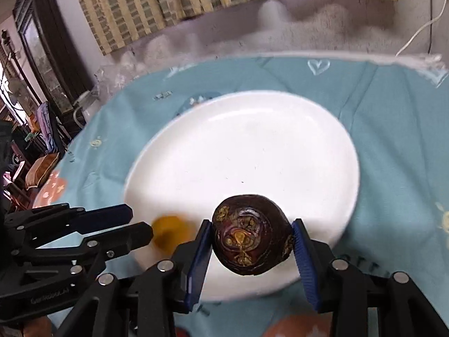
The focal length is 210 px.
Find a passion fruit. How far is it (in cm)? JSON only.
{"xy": [251, 234], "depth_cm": 10.2}
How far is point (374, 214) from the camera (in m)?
0.165
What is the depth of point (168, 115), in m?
0.347
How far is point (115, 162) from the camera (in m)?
0.311
